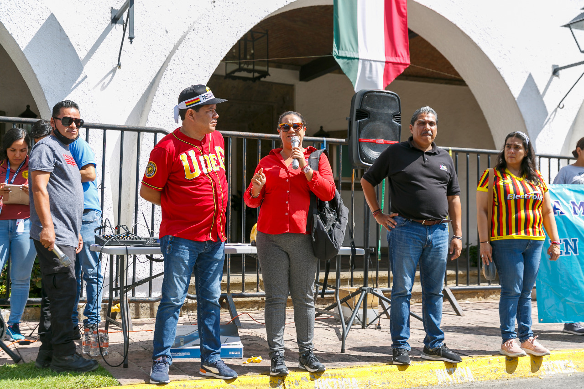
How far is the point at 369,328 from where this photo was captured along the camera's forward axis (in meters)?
5.47

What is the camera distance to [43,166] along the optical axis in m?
3.54

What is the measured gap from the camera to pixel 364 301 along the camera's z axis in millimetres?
5336

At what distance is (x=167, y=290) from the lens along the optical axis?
3457 millimetres

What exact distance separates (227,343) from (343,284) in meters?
3.54

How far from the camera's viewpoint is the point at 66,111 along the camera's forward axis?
380cm

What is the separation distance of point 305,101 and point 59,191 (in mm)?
8179

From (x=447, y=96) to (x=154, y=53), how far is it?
7.85 metres

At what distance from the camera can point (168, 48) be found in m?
6.20

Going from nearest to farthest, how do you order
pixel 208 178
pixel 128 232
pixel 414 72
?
pixel 208 178
pixel 128 232
pixel 414 72

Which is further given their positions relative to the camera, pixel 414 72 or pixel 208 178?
pixel 414 72

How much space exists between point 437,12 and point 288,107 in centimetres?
450

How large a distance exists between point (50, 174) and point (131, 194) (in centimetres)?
225

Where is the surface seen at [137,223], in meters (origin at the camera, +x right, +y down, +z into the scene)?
(-1.47, 0.28, 5.01)

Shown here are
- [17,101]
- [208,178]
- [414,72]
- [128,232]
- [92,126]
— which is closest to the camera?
[208,178]

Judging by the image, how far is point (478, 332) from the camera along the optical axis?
5.36 m

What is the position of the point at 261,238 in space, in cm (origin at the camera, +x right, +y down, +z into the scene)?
(-21, 31, 371)

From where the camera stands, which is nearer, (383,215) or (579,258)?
(383,215)

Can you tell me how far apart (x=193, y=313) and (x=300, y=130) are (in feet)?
10.4

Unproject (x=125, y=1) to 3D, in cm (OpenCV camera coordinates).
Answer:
(-189, -218, 599)

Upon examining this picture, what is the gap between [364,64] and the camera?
669 cm

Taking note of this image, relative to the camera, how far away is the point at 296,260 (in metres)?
3.65

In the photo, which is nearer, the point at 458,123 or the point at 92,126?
the point at 92,126
